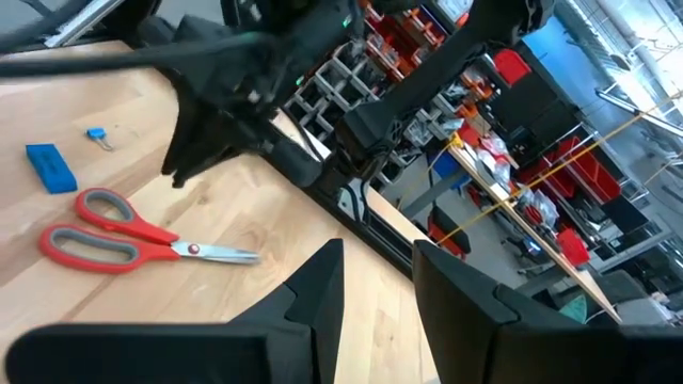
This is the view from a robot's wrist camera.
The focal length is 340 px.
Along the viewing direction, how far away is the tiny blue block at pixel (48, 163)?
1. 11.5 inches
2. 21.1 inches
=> 1.
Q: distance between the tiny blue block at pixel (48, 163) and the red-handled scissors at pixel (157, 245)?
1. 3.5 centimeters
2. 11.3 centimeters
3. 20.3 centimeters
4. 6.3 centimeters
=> 2.
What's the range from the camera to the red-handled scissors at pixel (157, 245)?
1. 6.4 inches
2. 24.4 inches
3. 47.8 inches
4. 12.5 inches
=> 4.
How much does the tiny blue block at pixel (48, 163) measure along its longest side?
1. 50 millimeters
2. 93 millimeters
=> 1.
